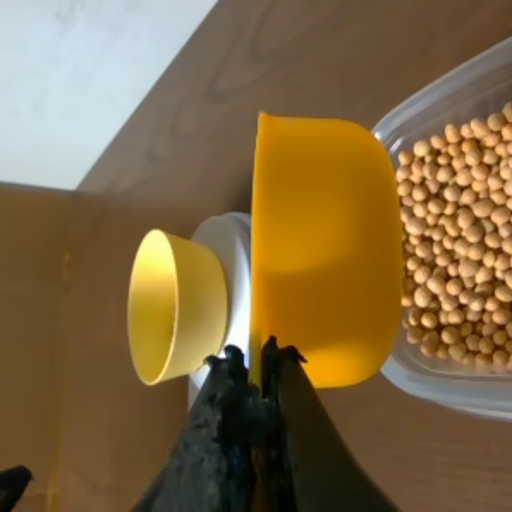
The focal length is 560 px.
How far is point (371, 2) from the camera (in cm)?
37.0
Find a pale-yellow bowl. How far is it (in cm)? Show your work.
Position in the image: (179, 282)
Opposite edges: (177, 237), (177, 375)
Apparent span = 375 - 237 = 138 px
Real span ≈ 9.9 cm
Distance from the camera = focal length * real span / apparent span = 560 * 9.9 / 138 = 40.2 cm
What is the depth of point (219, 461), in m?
0.06
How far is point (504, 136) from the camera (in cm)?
20.8
